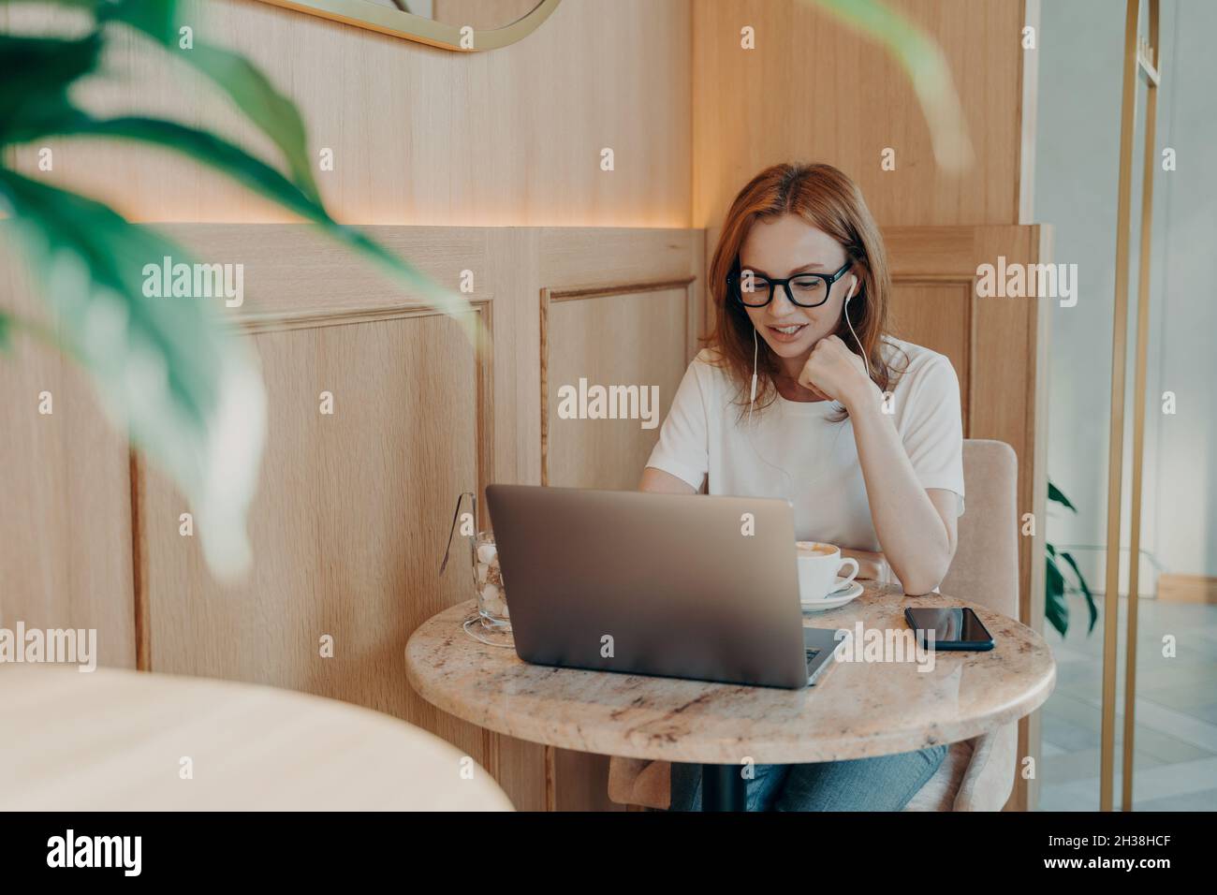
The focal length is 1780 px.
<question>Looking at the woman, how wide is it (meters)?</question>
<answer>About 0.37 m.</answer>
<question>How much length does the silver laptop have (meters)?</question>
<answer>About 0.33 m.</answer>
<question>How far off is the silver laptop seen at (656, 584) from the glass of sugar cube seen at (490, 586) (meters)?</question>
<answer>About 0.30 m.</answer>
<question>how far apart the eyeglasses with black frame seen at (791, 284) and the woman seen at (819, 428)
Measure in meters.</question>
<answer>About 0.20 m.</answer>
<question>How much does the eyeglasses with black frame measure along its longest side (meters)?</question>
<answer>About 0.14 m.</answer>
